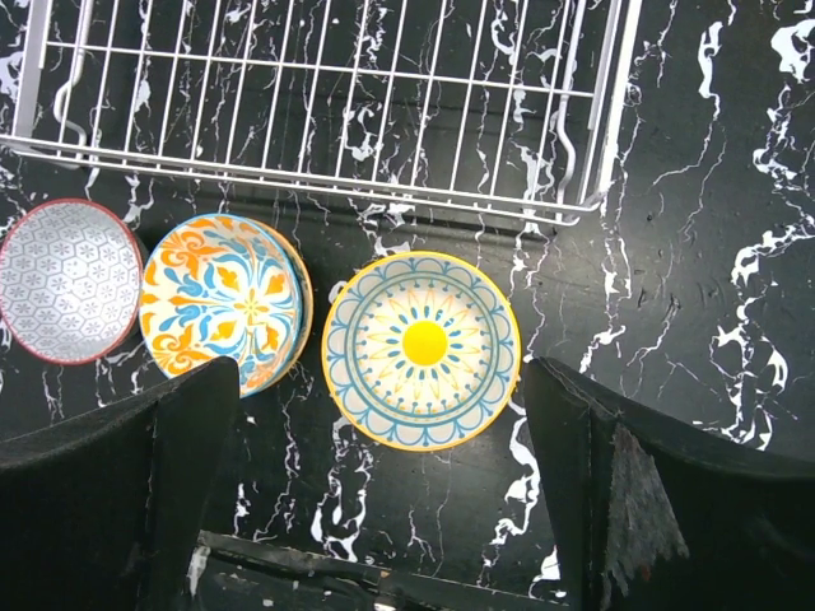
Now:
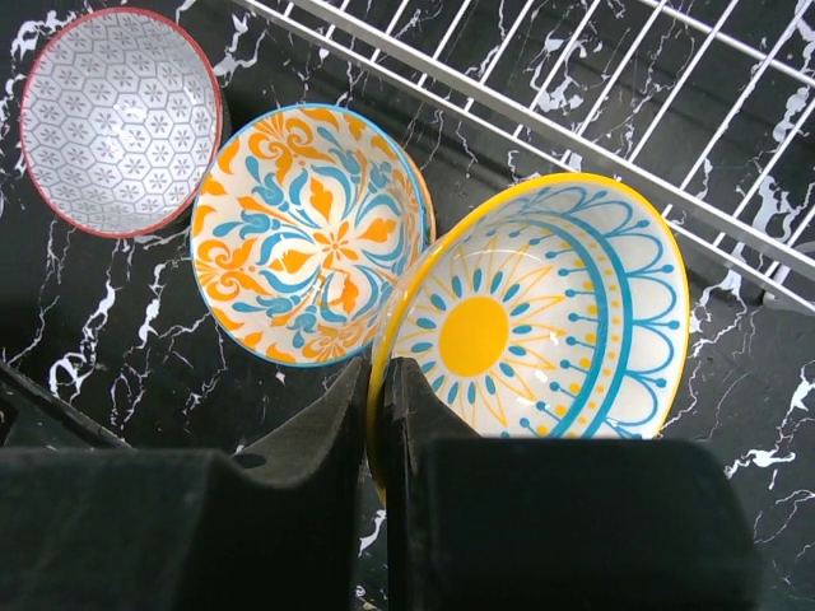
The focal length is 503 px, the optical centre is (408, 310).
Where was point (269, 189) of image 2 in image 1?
[189, 285]
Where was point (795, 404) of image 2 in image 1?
[609, 291]
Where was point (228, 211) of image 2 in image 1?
[165, 311]
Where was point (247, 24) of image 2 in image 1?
[138, 179]
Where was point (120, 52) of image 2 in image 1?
[54, 233]
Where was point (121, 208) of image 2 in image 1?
[90, 340]
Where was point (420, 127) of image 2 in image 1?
[282, 204]
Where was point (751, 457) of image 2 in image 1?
[598, 340]
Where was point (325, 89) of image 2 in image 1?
[209, 202]
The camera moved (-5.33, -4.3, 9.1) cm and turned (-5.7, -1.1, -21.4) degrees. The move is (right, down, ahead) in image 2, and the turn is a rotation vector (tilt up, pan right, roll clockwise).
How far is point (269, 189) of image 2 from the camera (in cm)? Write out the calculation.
Same point in image 1: (189, 285)
Lens distortion: small
Without the rotation = (189, 285) rotated by (5.7, 1.1, 21.4) degrees = (230, 158)
Parallax in x = 230 − 269 = -39 px
Pixels from centre = 230 − 408 = -178 px
Depth = (focal length × move right − pixels from centre × move ahead) ÷ parallax = (503 × (-5.33) − (-178) × 9.1) ÷ (-39) = (-2680.99 − (-1619.8)) ÷ (-39) = -1061.19 ÷ (-39) = 27.2 cm
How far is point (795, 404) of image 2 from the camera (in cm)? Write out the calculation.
Same point in image 1: (609, 291)
Lens distortion: small
Without the rotation = (609, 291) rotated by (5.7, 1.1, 21.4) degrees = (623, 319)
Parallax in x = 623 − 795 = -172 px
Pixels from centre = 623 − 408 = 215 px
Depth = (focal length × move right − pixels from centre × move ahead) ÷ parallax = (503 × (-5.33) − 215 × 9.1) ÷ (-172) = (-2680.99 − 1956.5) ÷ (-172) = -4637.49 ÷ (-172) = 27.0 cm
